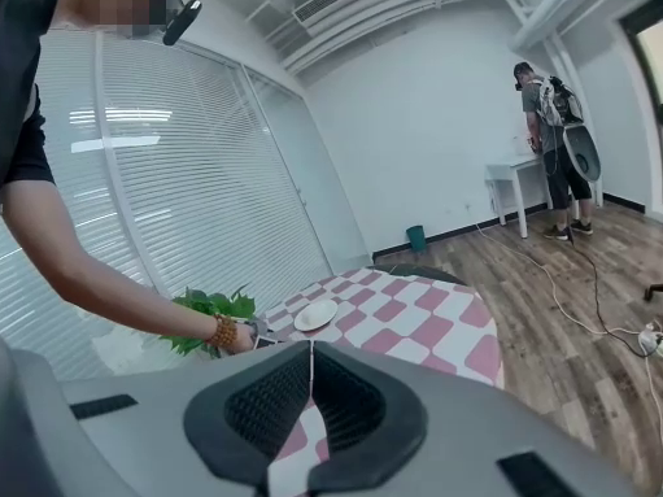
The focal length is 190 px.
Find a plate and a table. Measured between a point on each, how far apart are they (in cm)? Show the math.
Plate: pixel (315, 315), depth ≈ 53.0 cm
Table: pixel (435, 309), depth ≈ 35.6 cm
Difference across the image ≈ 25.4 cm
Depth difference = 53.0 − 35.6 = 17.4 cm
Total distance = √(difference across the image² + depth difference²) = √(25.4² + 17.4²) = 30.8 cm
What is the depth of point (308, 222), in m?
1.358
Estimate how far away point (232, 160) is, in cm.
90.0
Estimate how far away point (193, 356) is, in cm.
53.3
